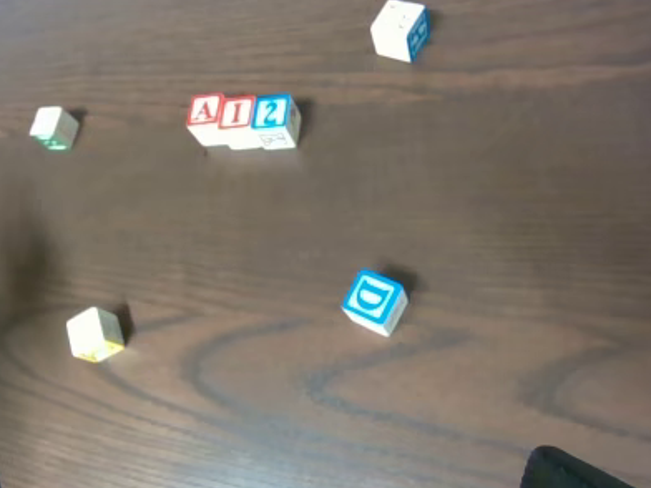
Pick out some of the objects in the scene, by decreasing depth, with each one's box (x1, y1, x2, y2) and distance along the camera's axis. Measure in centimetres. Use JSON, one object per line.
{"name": "small letter cube", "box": [30, 106, 78, 151], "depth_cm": 51.5}
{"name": "small letter cube", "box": [186, 93, 226, 146], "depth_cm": 44.3}
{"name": "small letter cube", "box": [219, 95, 261, 149], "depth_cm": 42.7}
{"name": "small letter cube", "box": [66, 307, 125, 362], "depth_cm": 41.7}
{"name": "small letter cube", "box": [252, 95, 301, 149], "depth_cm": 41.1}
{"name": "small letter cube", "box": [370, 0, 430, 63], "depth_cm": 39.3}
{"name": "small letter cube", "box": [342, 271, 409, 337], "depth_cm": 33.8}

